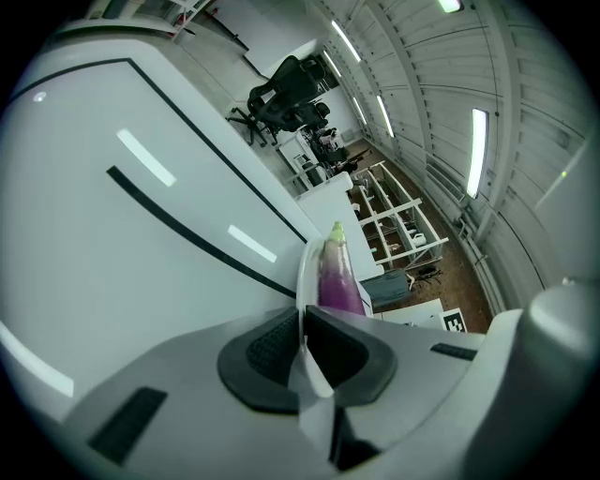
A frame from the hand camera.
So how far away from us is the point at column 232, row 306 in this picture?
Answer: 3.2 inches
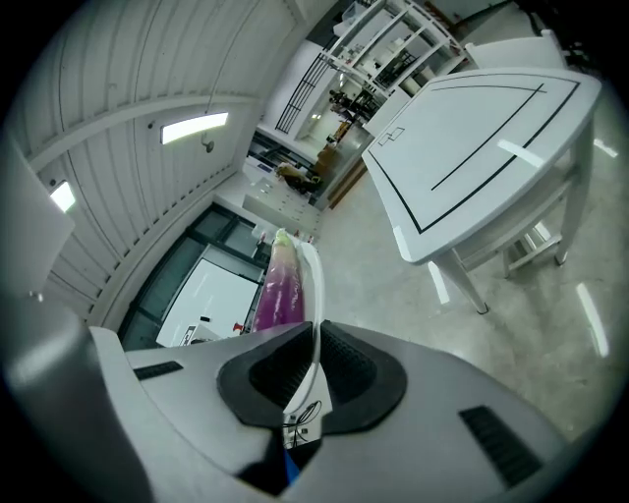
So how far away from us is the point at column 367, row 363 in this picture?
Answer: 2.4 inches
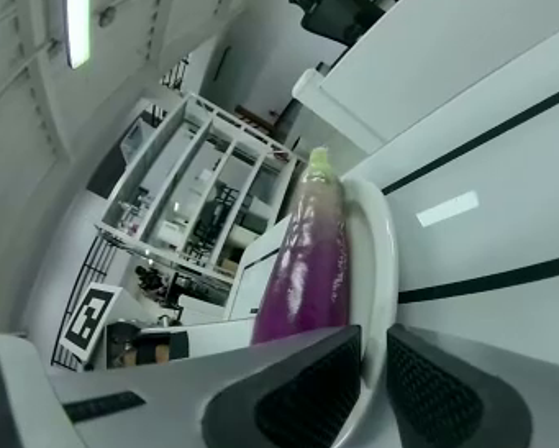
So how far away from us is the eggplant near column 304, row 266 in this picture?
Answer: 5.8 inches
